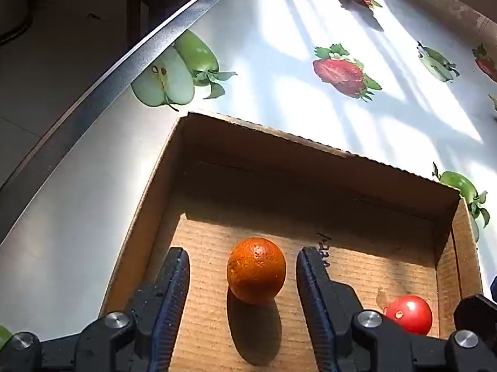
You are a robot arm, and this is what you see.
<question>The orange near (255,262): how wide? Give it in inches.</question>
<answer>about 1.1 inches</answer>
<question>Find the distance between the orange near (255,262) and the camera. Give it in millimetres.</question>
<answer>about 151 millimetres</answer>
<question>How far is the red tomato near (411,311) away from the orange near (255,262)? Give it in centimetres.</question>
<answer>about 9.3 centimetres</answer>
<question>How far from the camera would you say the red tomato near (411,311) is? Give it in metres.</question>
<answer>about 0.153 metres</answer>
